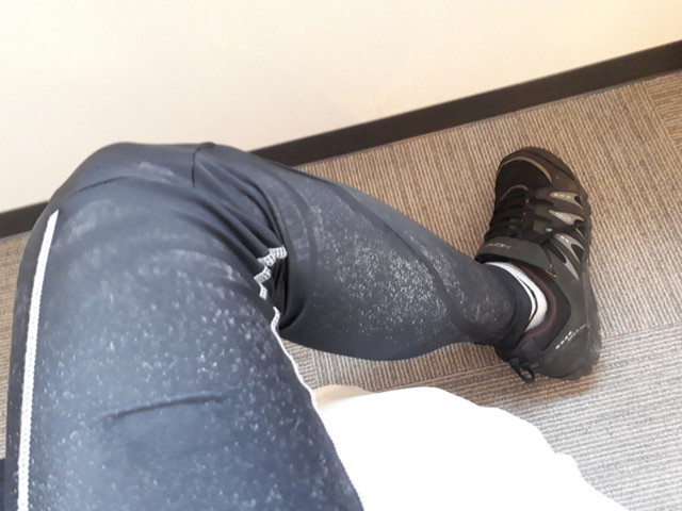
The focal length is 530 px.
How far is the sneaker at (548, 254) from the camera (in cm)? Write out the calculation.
Opposite edges: (526, 147), (544, 376)
Real span parallel to the image plane ≈ 26.0 cm
Apparent span = √((544 - 526)² + (376 - 147)²) = 230 px
Distance from the camera = focal length · real span / apparent span = 530 · 26.0 / 230 = 59.9 cm
